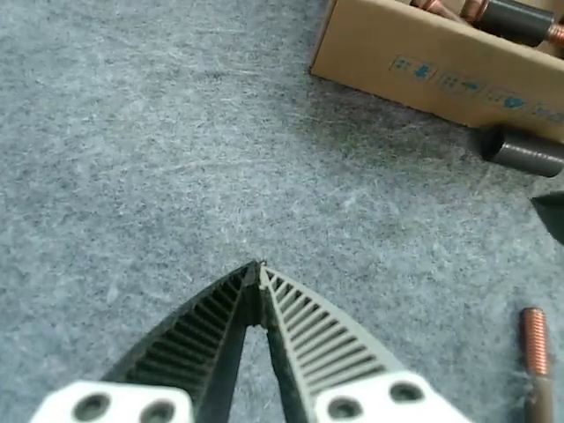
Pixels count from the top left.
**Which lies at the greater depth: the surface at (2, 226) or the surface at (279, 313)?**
surface at (2, 226)

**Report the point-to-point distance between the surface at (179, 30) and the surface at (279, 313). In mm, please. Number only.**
155

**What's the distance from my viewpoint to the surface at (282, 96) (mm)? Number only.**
192

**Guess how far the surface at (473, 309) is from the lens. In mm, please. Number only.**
173

